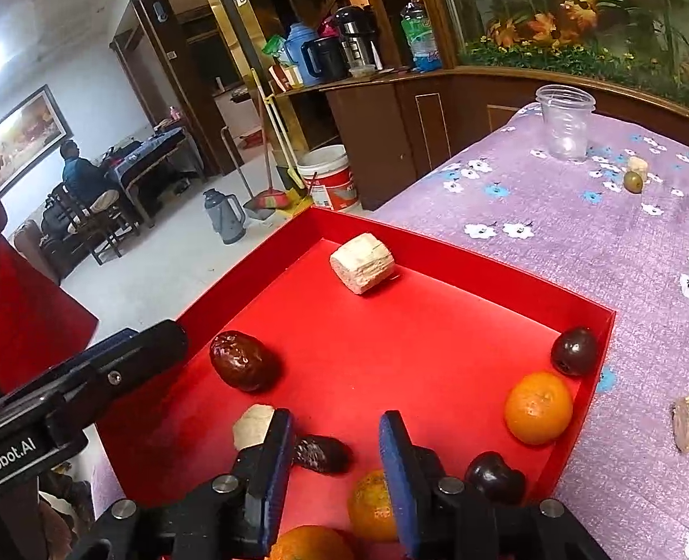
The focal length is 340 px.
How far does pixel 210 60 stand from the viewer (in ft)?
11.893

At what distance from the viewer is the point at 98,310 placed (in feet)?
6.951

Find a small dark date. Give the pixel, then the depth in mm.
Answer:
(321, 453), 142 mm

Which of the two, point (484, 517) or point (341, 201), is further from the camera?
point (341, 201)

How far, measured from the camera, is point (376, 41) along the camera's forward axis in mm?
1355

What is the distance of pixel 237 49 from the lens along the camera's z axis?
174.0 cm

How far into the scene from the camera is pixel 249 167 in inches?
127.80

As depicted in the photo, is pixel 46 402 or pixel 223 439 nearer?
pixel 46 402

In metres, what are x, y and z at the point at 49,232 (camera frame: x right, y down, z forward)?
(-3.305, -0.701, 2.769)

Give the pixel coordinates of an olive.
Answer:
[634,181]

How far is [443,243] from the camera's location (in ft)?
0.668

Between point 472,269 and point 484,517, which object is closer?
point 484,517

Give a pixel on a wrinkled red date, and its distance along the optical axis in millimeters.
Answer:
(243,360), 185 millimeters

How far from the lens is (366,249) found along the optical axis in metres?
0.219

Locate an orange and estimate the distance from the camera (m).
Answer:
[370,506], 0.111 m

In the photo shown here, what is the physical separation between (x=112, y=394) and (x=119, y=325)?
220.8 centimetres

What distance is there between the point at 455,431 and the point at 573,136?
37.4cm

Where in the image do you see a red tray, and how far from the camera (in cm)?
[449, 252], 20.5 cm

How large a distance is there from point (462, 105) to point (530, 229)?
1.237 metres

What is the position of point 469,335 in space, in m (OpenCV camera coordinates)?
(0.074, 0.031, 0.190)

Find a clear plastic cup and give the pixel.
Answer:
[564, 119]

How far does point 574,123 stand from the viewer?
304mm

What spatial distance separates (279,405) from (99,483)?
157mm
